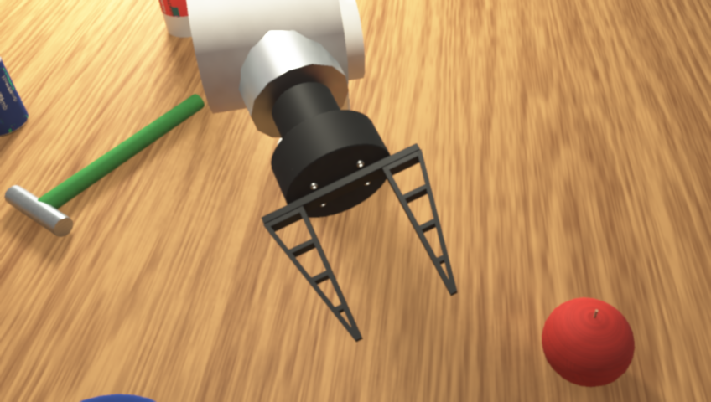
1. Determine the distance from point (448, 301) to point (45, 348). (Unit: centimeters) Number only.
43.9
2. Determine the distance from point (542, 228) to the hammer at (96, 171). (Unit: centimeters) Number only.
58.8
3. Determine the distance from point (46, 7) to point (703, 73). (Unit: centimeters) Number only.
118.8
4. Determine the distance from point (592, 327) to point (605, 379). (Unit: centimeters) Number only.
5.1
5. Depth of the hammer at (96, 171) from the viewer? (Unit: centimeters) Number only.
90.0
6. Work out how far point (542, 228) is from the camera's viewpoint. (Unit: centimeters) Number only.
80.1
